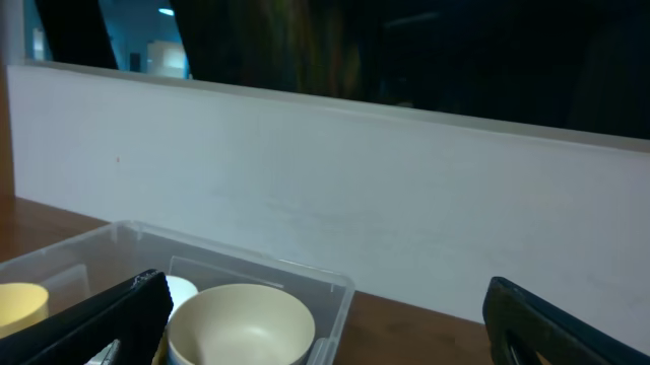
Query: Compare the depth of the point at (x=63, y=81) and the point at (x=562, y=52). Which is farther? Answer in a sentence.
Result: Checking the point at (x=63, y=81) against the point at (x=562, y=52), the farther from the camera turns out to be the point at (x=63, y=81).
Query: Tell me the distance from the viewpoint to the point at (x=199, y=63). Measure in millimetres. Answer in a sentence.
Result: The point at (x=199, y=63) has a depth from the camera of 713 mm.
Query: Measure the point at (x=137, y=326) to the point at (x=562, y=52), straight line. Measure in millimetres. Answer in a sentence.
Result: Between the point at (x=137, y=326) and the point at (x=562, y=52), the distance is 678 mm.
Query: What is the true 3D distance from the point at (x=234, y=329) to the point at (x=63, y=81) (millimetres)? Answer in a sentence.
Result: A straight line from the point at (x=234, y=329) to the point at (x=63, y=81) would be 774 mm long.
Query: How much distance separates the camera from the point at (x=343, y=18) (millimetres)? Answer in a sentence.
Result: The point at (x=343, y=18) has a depth from the camera of 615 mm.
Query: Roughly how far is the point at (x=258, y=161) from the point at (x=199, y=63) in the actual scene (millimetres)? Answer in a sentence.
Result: A string stretched from the point at (x=258, y=161) to the point at (x=199, y=63) would measure 257 mm.
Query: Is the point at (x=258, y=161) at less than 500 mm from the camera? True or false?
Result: False.
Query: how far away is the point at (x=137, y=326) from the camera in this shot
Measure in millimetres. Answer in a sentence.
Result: Seen from the camera, the point at (x=137, y=326) lies at a depth of 83 mm.
